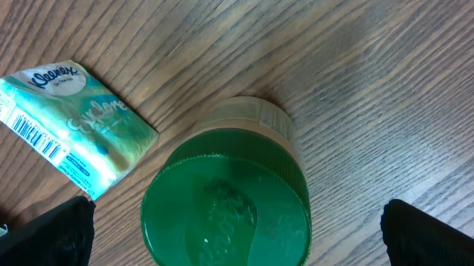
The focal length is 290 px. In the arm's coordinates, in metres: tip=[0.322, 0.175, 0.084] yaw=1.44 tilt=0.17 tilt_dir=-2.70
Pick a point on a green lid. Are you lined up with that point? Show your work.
Green lid: pixel (222, 209)
Spot straight below the gripper: (246, 203)
Error right in the image ≈ -0.009 m
Error up in the image ≈ -0.004 m
Image right, in the arm's axes = (cos(yaw), sin(yaw)) = (cos(1.44), sin(1.44)) = (0.130, 0.991)
Image up, in the arm's axes = (-sin(yaw), cos(yaw)) = (-0.991, 0.130)
Move = error right × image right + error up × image up = -0.009 × (0.130, 0.991) + (-0.004) × (-0.991, 0.130) = (0.003, -0.009) m
New position = tip + move = (0.322, 0.175) + (0.003, -0.009) = (0.325, 0.166) m
Length of the move = √(0.003² + (-0.009)²) = 0.009 m
Lined up (within 0.02 m)? 0.009 < 0.02, so yes
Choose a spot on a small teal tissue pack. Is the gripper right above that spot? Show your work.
Small teal tissue pack: pixel (72, 122)
Spot straight below the gripper: (246, 203)
Error right in the image ≈ -0.093 m
Error up in the image ≈ 0.011 m
Image right, in the arm's axes = (cos(yaw), sin(yaw)) = (cos(1.44), sin(1.44)) = (0.130, 0.991)
Image up, in the arm's axes = (-sin(yaw), cos(yaw)) = (-0.991, 0.130)
Move = error right × image right + error up × image up = -0.093 × (0.130, 0.991) + 0.011 × (-0.991, 0.130) = (-0.023, -0.091) m
New position = tip + move = (0.322, 0.175) + (-0.023, -0.091) = (0.299, 0.084) m
Length of the move = √((-0.023)² + (-0.091)²) = 0.094 m
Lined up (within 0.02 m)? 0.094 ≥ 0.02, so no
